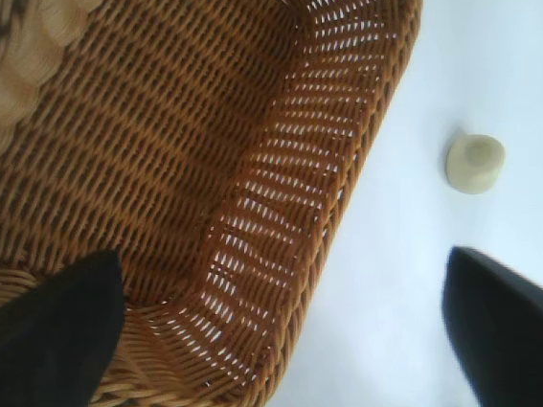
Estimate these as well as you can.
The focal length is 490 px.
The spot at column 421, row 279 or the spot at column 366, row 29: which one is farther away from the camera?
Answer: spot at column 421, row 279
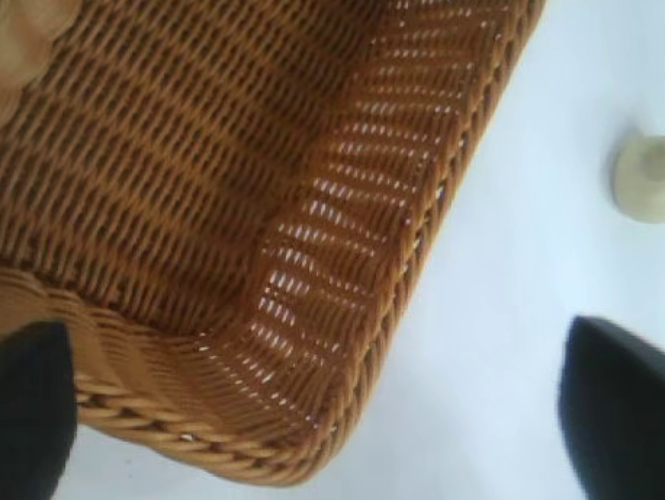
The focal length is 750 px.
The spot at column 156, row 10 or the spot at column 593, row 244: which one is farther away from the camera?
Answer: spot at column 593, row 244
